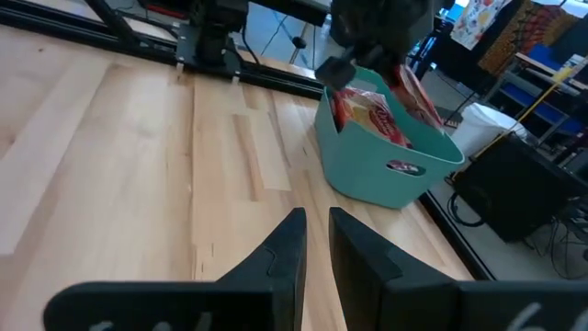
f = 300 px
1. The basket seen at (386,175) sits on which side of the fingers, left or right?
right
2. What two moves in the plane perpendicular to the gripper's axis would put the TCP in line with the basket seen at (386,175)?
right: 119 mm, down: 99 mm
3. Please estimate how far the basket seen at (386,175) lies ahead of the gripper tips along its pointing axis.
286 mm
